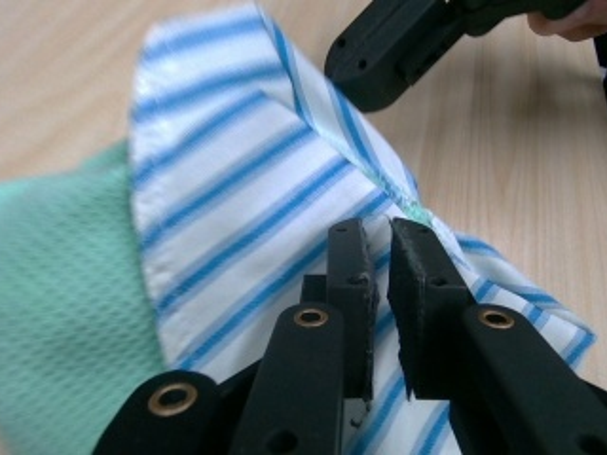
Q1. What's the camera's distance to the surface at [541, 285] in cm?
A1. 15.5 cm.

Q2. What's the camera's distance to the surface at [478, 311] in cm?
A2. 6.7 cm.

Q3. What's the camera's distance to the surface at [274, 217] in cm?
A3. 9.0 cm.

Q4. What's the camera's distance to the surface at [590, 165] in cm?
A4. 19.5 cm.

Q5. What's the camera's distance to the surface at [99, 345] in cm?
A5. 9.9 cm.

Q6. What's the camera's distance to the surface at [558, 177] in cm?
A6. 18.7 cm.

Q7. Any idea how far the surface at [541, 285] is from the surface at [344, 260] in cm?
A7. 11.6 cm.

